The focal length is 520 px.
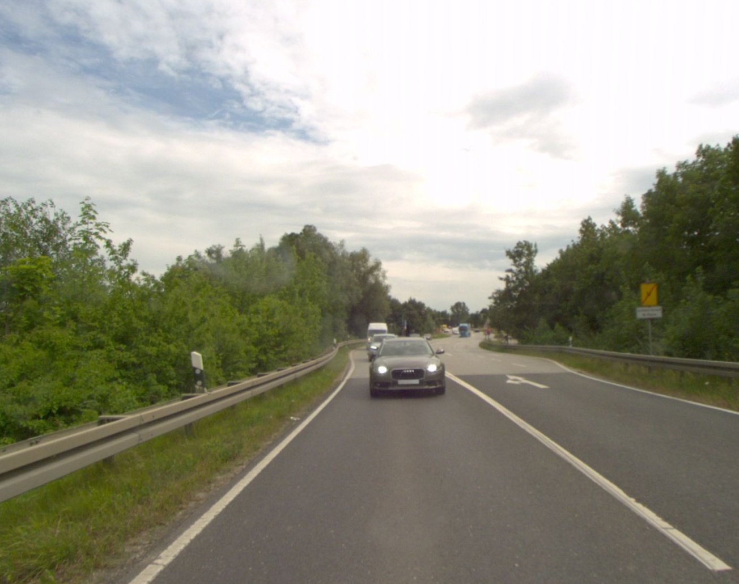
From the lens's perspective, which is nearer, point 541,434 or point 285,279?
point 541,434

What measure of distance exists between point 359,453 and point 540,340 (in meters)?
37.0

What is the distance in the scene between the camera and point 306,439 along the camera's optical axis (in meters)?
8.11

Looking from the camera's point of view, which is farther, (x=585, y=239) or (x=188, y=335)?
(x=585, y=239)

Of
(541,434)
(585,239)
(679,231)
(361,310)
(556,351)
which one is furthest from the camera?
(361,310)

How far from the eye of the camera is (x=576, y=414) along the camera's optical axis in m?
9.52

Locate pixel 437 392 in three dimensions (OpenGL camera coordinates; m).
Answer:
(1.75, -2.59, -12.93)

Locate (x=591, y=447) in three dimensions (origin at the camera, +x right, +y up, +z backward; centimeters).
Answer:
(311, -216, -689)

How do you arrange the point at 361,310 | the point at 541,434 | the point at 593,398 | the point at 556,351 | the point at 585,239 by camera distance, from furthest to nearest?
1. the point at 361,310
2. the point at 585,239
3. the point at 556,351
4. the point at 593,398
5. the point at 541,434

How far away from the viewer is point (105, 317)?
31.8 ft

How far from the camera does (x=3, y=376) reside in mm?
7091

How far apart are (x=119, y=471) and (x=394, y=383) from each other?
7.46 metres

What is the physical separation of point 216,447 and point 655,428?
6809mm

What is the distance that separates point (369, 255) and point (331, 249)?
15921 millimetres

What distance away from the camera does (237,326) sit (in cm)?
1665

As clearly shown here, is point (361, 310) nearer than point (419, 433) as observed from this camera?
No

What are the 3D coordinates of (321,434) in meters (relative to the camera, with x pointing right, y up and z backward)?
(-0.80, -2.41, -8.52)

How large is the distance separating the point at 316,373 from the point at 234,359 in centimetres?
518

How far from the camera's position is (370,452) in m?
7.08

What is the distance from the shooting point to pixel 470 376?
18.7m

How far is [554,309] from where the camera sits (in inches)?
2421

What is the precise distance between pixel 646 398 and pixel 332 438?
7575 mm

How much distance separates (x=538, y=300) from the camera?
5265 cm
